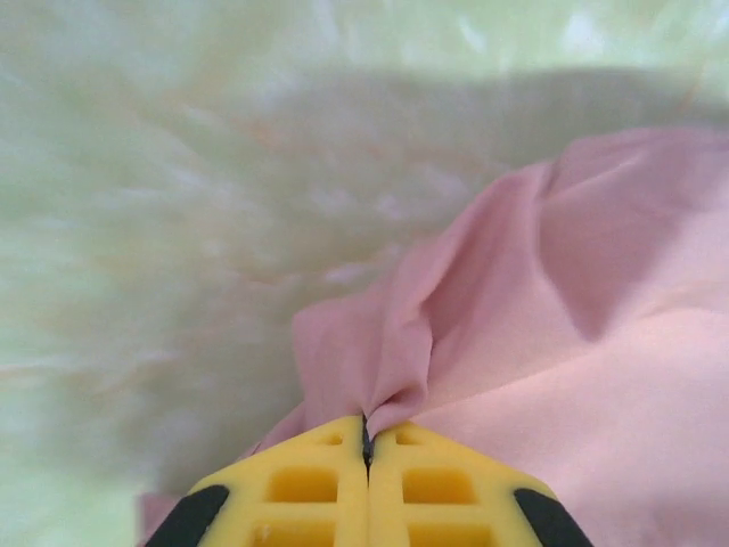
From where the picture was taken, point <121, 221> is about 18cm away.
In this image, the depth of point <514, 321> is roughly 16cm.
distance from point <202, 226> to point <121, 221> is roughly 3cm
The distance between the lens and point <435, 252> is 17cm.
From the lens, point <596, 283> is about 17cm away.
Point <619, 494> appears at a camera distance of 18cm.
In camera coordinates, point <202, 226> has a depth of 18cm.
